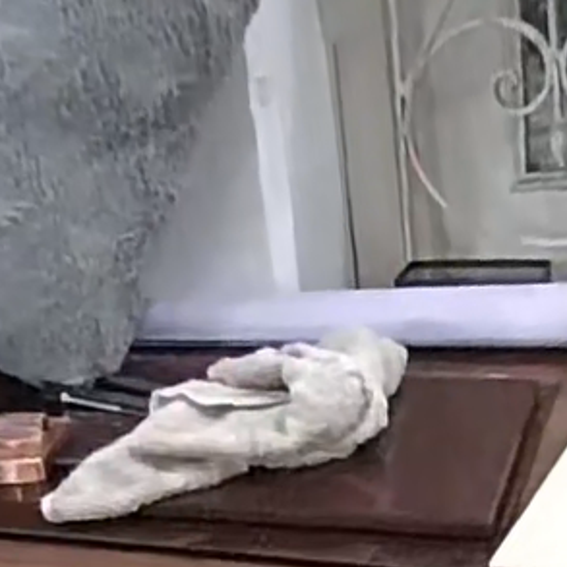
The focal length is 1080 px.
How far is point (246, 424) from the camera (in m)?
0.47
